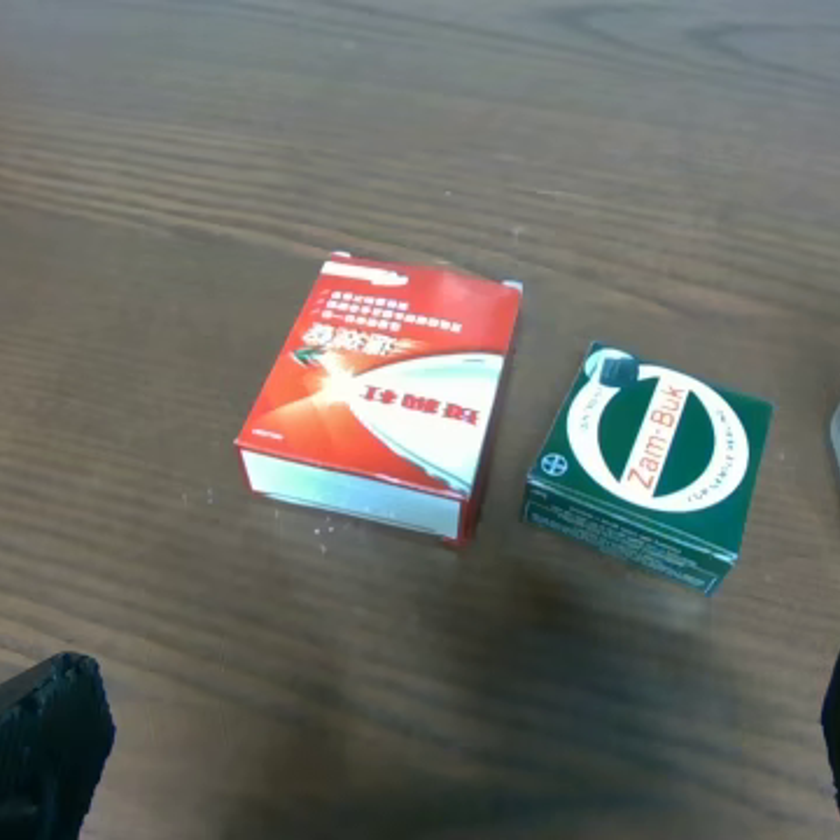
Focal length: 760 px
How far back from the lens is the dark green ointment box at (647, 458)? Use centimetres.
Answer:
about 22.7 centimetres
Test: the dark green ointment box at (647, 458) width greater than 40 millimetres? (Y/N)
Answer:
Y
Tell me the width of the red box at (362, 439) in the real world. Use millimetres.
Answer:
about 69 millimetres
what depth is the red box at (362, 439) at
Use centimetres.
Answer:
about 22.3 centimetres
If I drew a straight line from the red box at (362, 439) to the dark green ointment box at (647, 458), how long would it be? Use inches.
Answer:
about 3.3 inches
